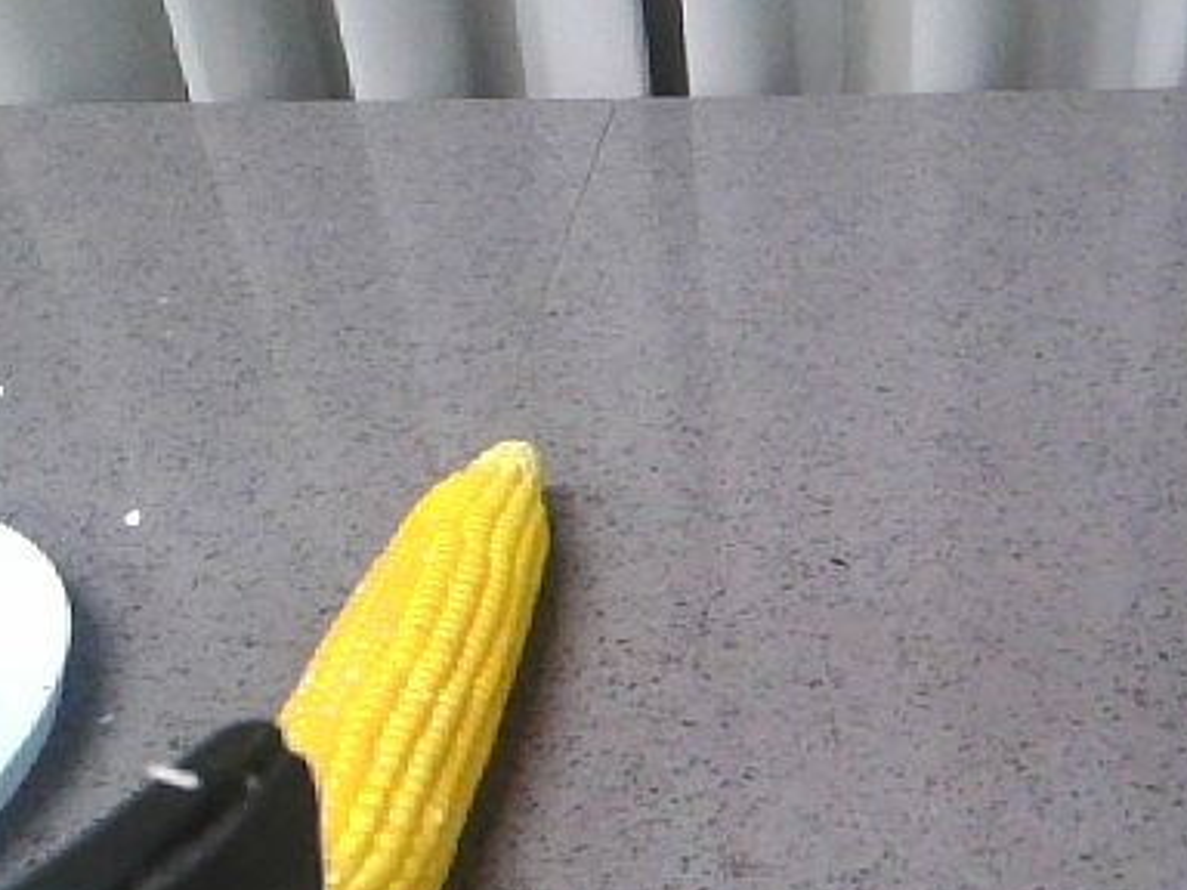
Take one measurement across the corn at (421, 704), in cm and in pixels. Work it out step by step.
Real size ≈ 4.8 cm
Opposite edges: (309, 666), (496, 730)
Size in pixels = √((496 - 309)² + (730 - 666)²) = 198 px
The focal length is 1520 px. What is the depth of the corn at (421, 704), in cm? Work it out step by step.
Depth = focal length × real size / size in pixels = 1520 × 4.8 / 198 = 36.8 cm
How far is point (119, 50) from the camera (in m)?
0.803
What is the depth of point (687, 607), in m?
0.453
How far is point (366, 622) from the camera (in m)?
0.384
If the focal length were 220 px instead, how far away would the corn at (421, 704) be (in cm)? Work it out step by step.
Depth = focal length × real size / size in pixels = 220 × 4.8 / 198 = 5.3 cm
